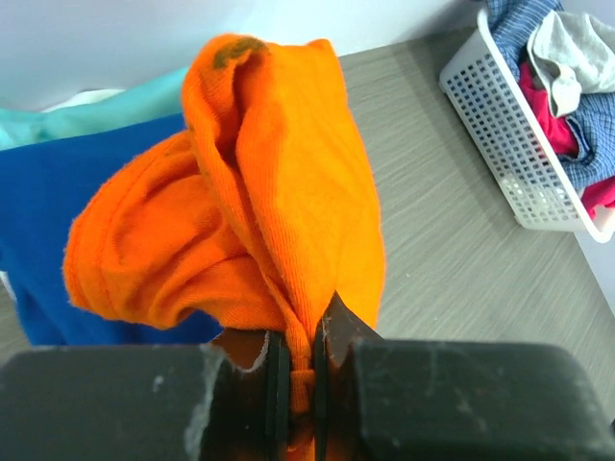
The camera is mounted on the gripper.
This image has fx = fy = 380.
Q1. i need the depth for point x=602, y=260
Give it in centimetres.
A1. around 69.0 cm

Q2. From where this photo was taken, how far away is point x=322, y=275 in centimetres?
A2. around 10.1 cm

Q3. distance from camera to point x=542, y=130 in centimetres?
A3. around 47.1 cm

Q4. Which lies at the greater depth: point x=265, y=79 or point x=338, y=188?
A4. point x=338, y=188

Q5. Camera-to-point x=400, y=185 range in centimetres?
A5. around 46.0 cm

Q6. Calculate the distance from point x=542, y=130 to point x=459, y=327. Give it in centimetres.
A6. around 26.9 cm

